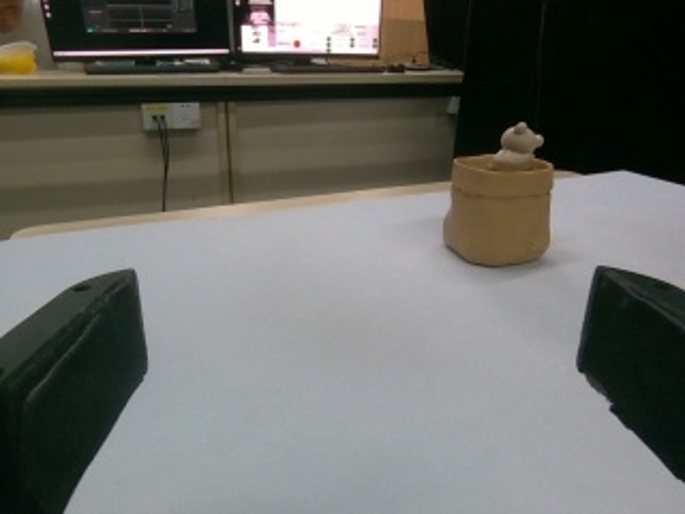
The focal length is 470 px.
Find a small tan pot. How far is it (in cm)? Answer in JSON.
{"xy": [499, 217], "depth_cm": 36.0}
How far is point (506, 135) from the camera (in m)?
0.387
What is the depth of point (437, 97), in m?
1.710
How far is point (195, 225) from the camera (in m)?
0.449
